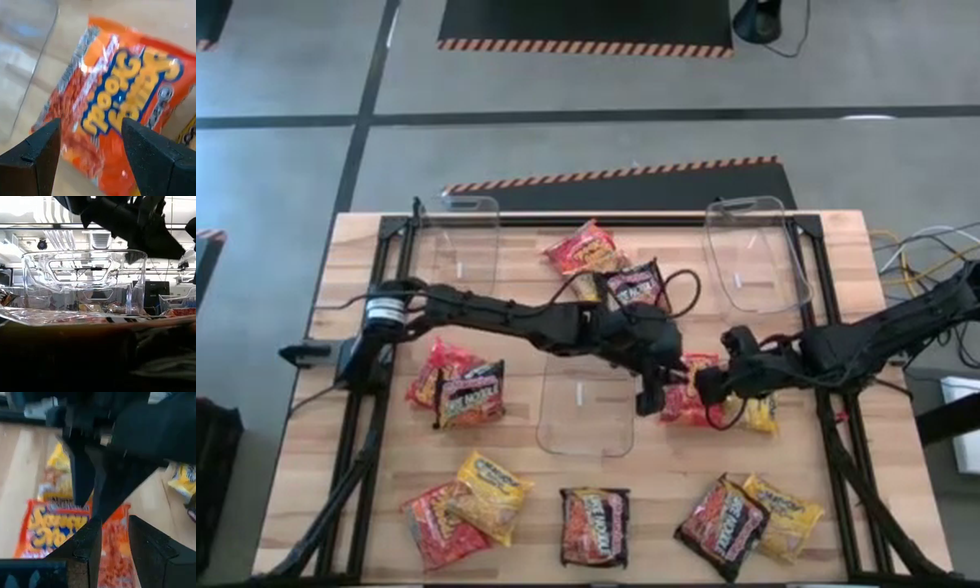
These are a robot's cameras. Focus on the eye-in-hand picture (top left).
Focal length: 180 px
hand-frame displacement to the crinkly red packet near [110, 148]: right by 1.5cm, down by 3.3cm, forward by 2.4cm
